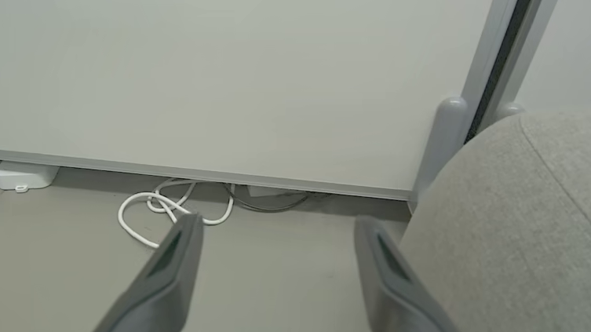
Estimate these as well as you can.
camera depth of the spot at pixel 474,326 - 19 cm
nearer to lens (the spot at pixel 379,304 / the spot at pixel 420,114) - the spot at pixel 379,304
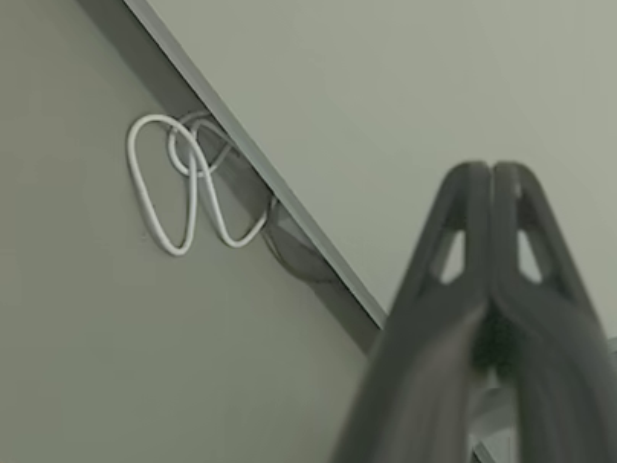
camera depth of the spot at pixel 55,214 - 74 cm
nearer to lens (the spot at pixel 25,352 / the spot at pixel 388,257) - the spot at pixel 25,352
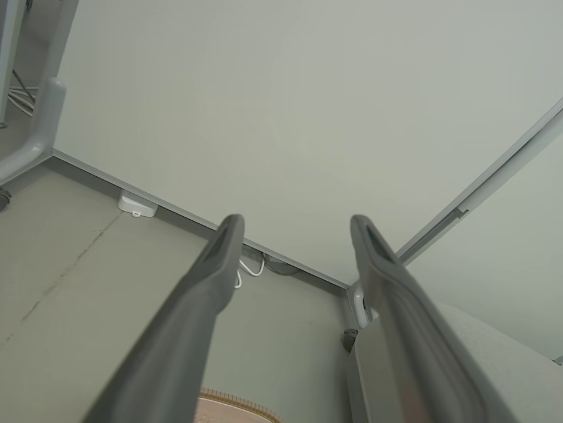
camera depth of the spot at pixel 397,115 - 64 cm
nearer to lens (the spot at pixel 281,403 / the spot at pixel 555,331) - the spot at pixel 281,403
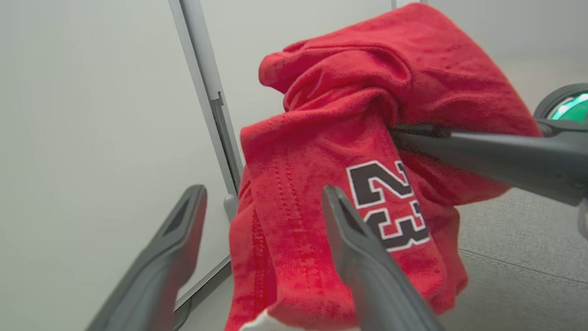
camera depth of the spot at pixel 45,184 - 47 cm
nearer to lens (the spot at pixel 497,27 / the spot at pixel 314,71) - the spot at pixel 314,71
